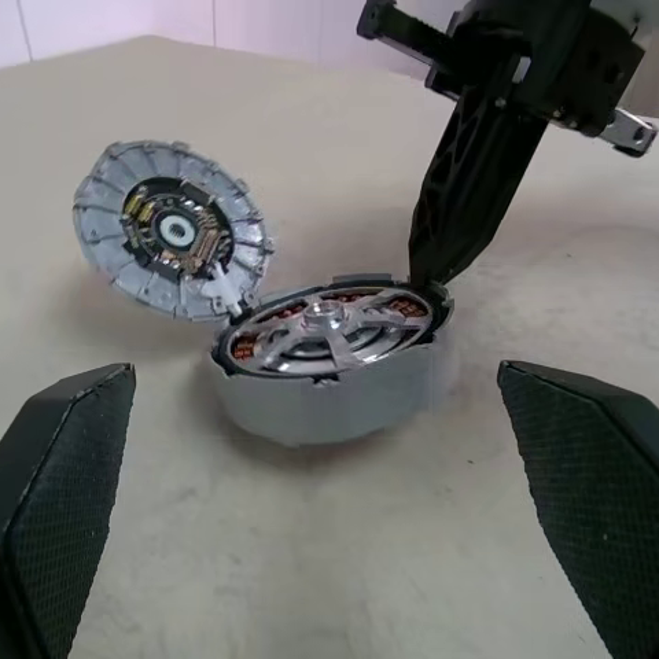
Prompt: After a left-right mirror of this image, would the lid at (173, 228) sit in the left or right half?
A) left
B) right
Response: B) right

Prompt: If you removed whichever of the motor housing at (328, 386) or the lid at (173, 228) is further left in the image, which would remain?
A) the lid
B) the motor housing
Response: B) the motor housing

